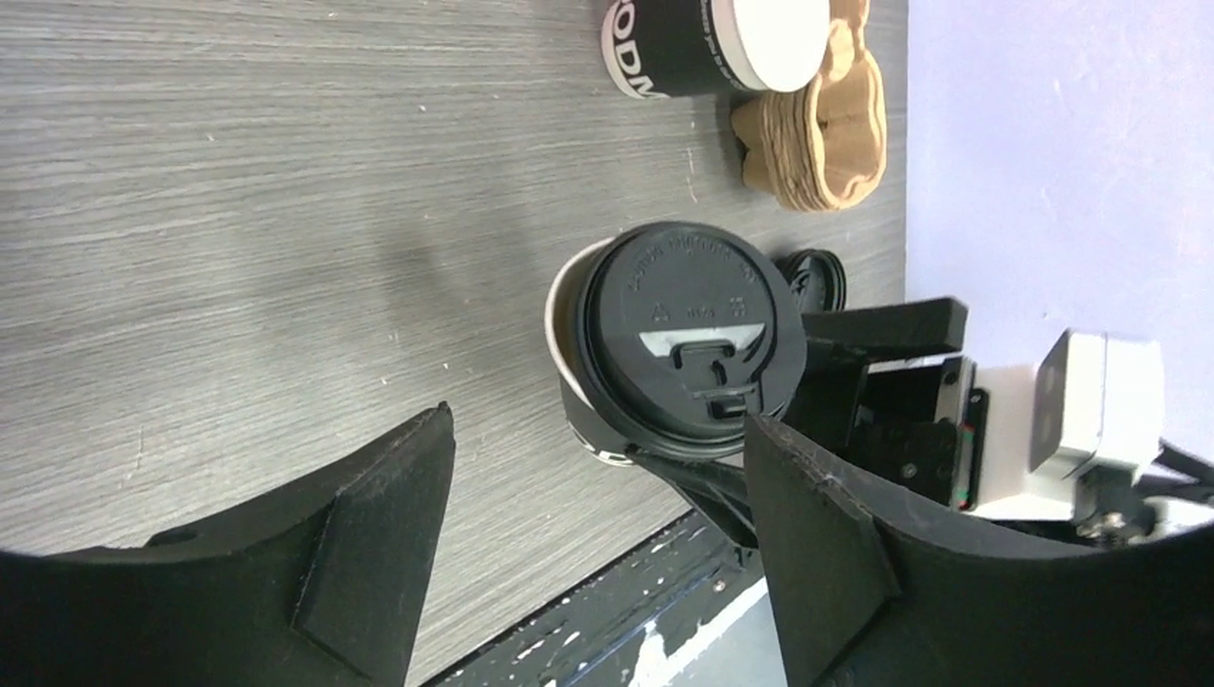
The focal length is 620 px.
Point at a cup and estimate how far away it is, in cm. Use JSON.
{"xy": [685, 46], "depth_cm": 33.1}
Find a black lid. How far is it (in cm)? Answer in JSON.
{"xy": [689, 332], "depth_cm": 21.4}
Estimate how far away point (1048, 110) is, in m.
0.609
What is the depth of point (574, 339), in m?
0.211
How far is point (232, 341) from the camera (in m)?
0.261
